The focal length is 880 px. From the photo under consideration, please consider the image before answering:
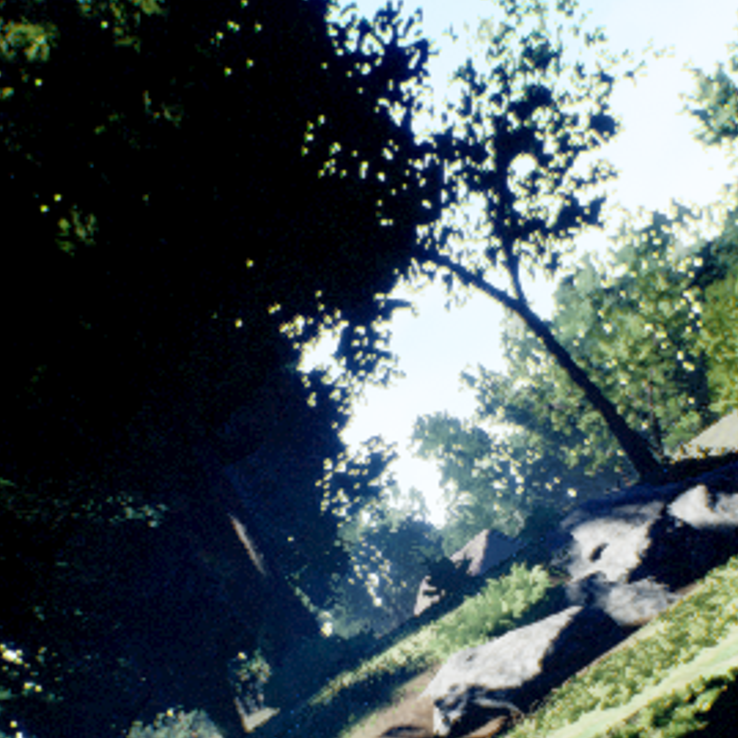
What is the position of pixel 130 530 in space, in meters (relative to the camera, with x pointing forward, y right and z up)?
(37.30, -10.04, -7.06)

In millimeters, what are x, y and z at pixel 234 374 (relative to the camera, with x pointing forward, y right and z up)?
(34963, -5082, -491)

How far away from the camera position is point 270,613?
31.9 metres

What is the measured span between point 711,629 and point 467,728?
20.2ft

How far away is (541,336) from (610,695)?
2467 centimetres

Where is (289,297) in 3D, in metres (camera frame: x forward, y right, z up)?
(39.87, -3.31, 2.73)

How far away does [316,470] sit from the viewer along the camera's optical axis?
155 ft

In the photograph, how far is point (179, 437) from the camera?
34.2 metres

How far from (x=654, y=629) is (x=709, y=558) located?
18.2ft

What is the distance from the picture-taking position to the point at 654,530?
61.5 feet

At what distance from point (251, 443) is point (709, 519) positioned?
21.9 metres

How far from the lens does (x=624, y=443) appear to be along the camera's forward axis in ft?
99.5

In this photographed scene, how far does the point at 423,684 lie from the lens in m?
16.2

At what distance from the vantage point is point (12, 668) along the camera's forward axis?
42013mm

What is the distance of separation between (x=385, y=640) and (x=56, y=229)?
16213mm

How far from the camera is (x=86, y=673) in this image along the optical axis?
41640 millimetres

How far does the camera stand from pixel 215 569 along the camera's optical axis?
33.0m
